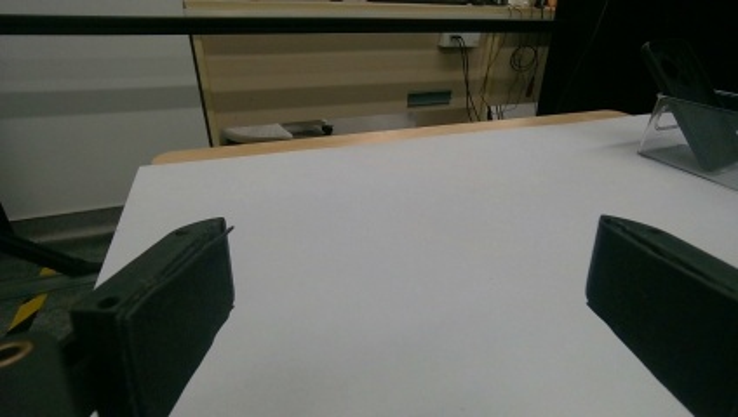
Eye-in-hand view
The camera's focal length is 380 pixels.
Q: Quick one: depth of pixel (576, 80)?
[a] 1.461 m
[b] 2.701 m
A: [a]
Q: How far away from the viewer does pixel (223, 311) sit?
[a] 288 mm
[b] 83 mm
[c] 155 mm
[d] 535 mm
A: [b]
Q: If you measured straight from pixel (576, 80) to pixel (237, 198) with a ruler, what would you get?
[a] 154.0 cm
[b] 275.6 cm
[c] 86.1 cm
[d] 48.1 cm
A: [a]
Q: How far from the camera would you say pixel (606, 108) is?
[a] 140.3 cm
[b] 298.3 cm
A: [a]
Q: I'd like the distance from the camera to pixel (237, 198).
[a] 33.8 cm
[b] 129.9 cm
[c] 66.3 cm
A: [a]
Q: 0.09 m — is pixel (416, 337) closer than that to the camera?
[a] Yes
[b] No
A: [b]
